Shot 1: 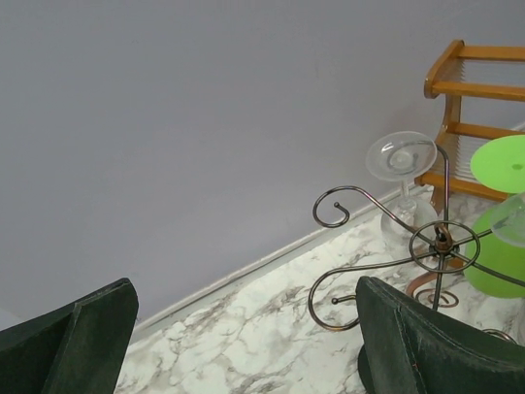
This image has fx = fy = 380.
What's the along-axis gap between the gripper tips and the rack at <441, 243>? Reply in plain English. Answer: Approx. 12.1 cm.
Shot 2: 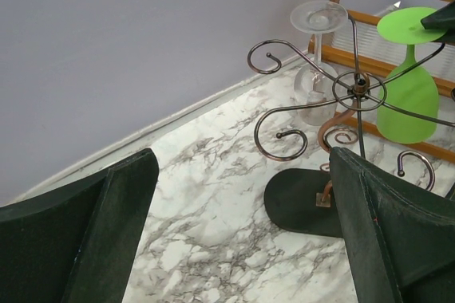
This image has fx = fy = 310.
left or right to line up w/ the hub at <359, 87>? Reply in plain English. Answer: The hub at <359, 87>? right.
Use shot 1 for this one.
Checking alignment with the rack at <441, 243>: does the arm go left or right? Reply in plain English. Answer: Right!
